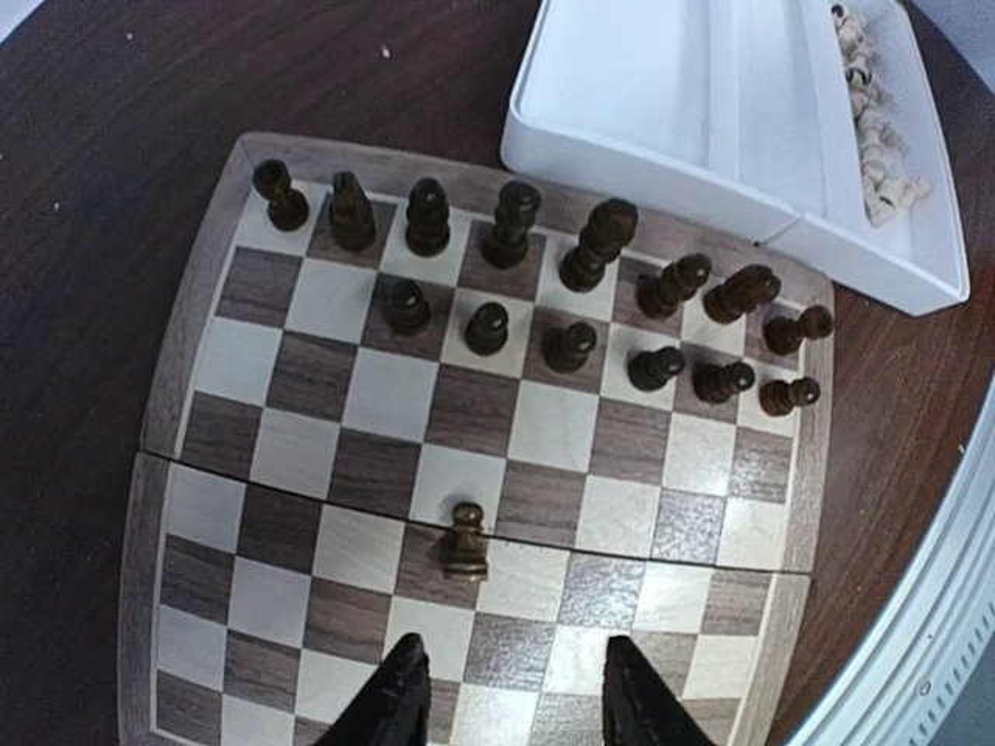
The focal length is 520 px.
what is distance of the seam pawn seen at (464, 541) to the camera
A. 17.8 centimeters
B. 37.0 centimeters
A
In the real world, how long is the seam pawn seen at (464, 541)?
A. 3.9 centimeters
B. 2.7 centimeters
B
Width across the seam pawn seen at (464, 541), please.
1.6 centimeters
